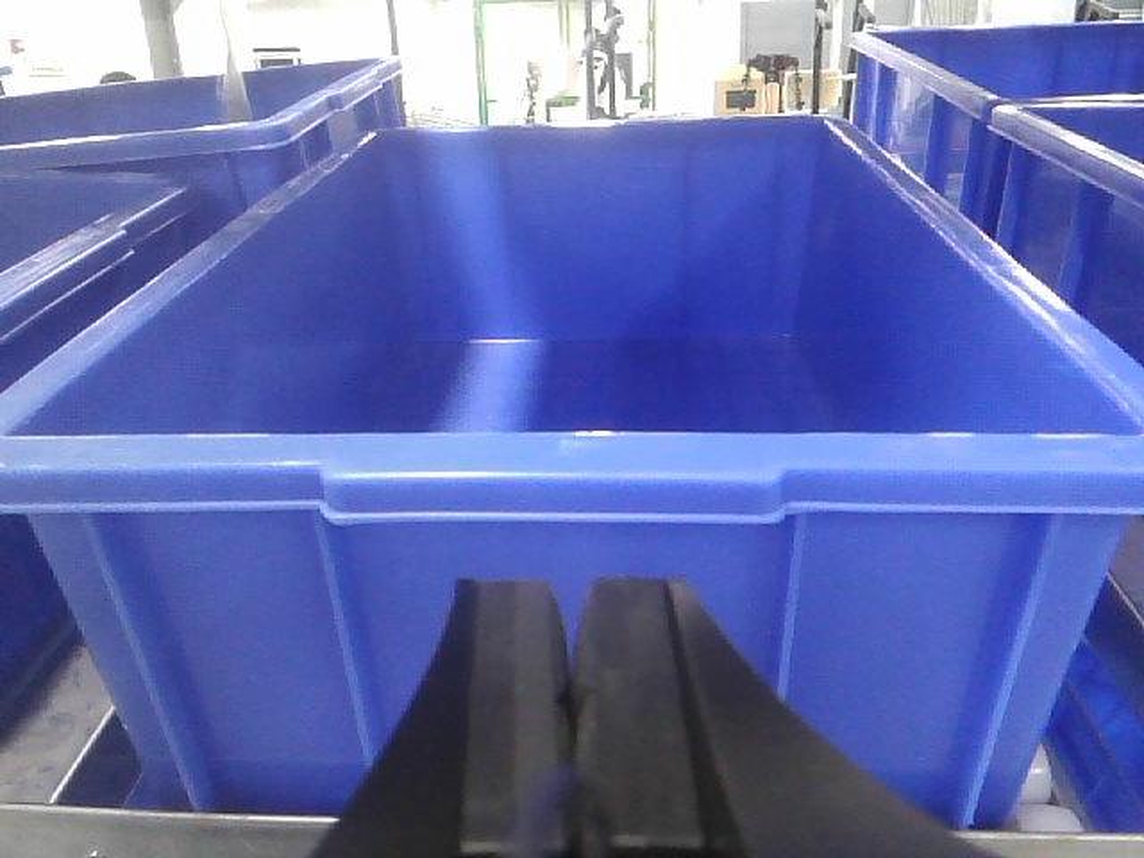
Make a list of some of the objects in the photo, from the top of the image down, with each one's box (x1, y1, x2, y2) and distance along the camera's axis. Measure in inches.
blue plastic bin: [853, 23, 1144, 234]; 33.6 in
blue plastic bin: [0, 59, 404, 238]; 35.1 in
blue plastic bin: [992, 98, 1144, 361]; 21.9 in
blue plastic bin: [0, 118, 1144, 826]; 26.3 in
blue plastic bin: [0, 172, 188, 717]; 17.1 in

